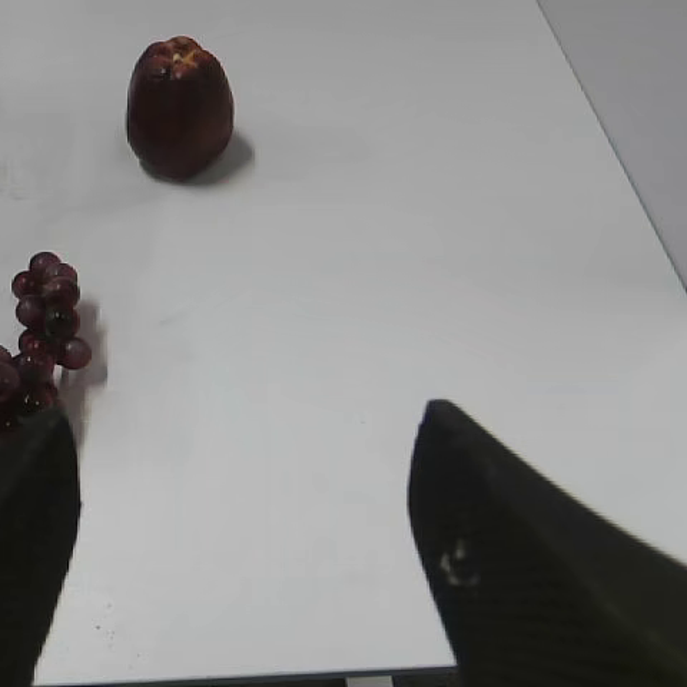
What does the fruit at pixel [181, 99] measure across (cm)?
The fruit at pixel [181, 99]: about 7.1 cm.
